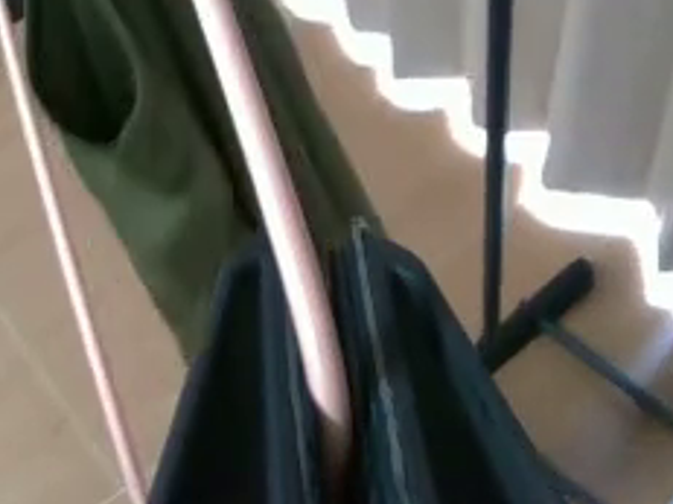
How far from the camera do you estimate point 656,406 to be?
1172 millimetres

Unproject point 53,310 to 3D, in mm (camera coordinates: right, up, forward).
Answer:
(-446, -90, 1459)

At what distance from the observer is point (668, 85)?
115.4 cm

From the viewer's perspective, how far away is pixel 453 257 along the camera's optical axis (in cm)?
136.8

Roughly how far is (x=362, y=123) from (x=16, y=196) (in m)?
0.612

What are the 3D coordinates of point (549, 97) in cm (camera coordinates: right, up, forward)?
(28.2, 20.8, 132.2)

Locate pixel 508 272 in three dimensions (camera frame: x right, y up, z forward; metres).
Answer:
(0.232, -0.028, 1.335)

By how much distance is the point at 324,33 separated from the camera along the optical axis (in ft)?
5.522

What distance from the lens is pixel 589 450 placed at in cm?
116.2

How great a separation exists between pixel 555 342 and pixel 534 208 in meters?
0.221

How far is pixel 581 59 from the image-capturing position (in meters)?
1.179

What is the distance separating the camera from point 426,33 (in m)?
1.447

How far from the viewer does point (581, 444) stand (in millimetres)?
1170

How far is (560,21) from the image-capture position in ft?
3.935
